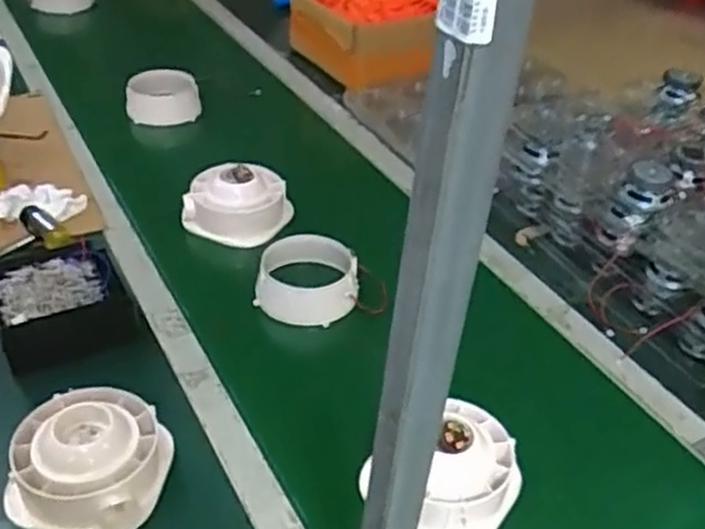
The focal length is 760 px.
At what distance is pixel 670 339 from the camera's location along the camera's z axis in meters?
0.90

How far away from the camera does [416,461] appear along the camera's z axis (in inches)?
17.16

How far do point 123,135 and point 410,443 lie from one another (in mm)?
1050

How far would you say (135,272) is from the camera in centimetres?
97.6

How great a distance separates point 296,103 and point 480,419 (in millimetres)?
728

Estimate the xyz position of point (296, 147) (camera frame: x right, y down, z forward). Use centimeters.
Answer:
(-9.2, -19.2, 125.6)

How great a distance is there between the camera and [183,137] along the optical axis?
129.7cm

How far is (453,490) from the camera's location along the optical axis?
0.68 m

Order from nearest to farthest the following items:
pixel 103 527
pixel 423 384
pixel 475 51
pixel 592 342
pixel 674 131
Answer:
1. pixel 475 51
2. pixel 423 384
3. pixel 103 527
4. pixel 592 342
5. pixel 674 131

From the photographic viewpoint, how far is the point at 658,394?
835 mm

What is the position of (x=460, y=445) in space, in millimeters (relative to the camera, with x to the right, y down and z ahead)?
(98, 165, 696)

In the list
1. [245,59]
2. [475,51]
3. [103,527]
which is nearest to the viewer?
[475,51]

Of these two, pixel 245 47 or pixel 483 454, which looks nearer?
pixel 483 454

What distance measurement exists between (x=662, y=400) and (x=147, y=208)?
2.972 feet

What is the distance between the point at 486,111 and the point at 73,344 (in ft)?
2.19

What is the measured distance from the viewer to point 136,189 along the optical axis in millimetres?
1349

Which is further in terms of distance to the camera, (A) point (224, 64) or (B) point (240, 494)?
(A) point (224, 64)

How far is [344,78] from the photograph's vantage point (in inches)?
52.75

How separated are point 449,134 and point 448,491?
1.505 feet

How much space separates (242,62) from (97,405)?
2.761 feet

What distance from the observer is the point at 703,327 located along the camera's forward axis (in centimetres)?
84.5

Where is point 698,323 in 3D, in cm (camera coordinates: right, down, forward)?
(38.8, 6.6, 85.3)

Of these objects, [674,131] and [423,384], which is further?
[674,131]
